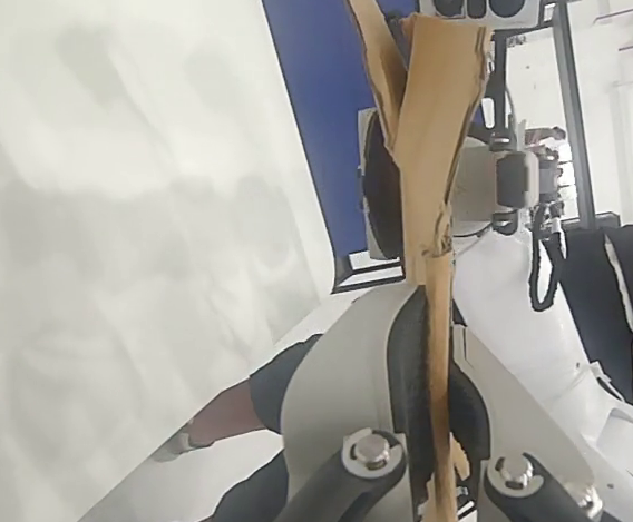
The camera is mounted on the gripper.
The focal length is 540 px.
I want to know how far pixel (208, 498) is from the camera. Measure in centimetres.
Estimated at 135.0 cm.
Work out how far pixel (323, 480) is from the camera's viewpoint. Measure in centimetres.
Pixel (323, 480) sits about 8.4 cm away.
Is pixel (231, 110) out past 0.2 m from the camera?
Yes.
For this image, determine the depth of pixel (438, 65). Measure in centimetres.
Close to 11.4 cm.
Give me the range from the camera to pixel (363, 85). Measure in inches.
Around 27.1 in.
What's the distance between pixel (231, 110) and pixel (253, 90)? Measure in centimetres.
They're about 5.5 cm apart.
